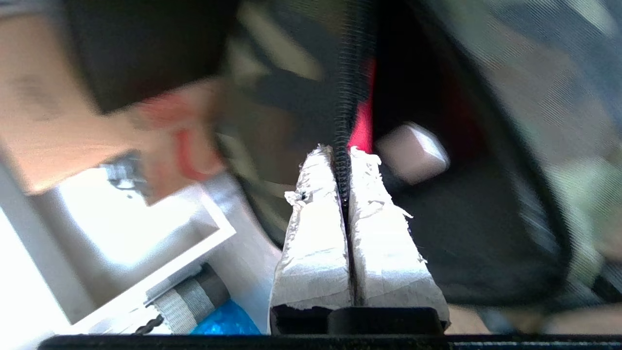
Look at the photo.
Quick one: the spot at [20, 249] nearer the lens than the spot at [30, 201]? Answer yes or no. Answer: yes
Tell me if the spot at [184, 31] is beyond 32 in from the camera. Answer yes or no. Answer: no
Which has the lower depth value, the spot at [62, 271] or the spot at [168, 43]? Tell me briefly. Answer: That would be the spot at [168, 43].
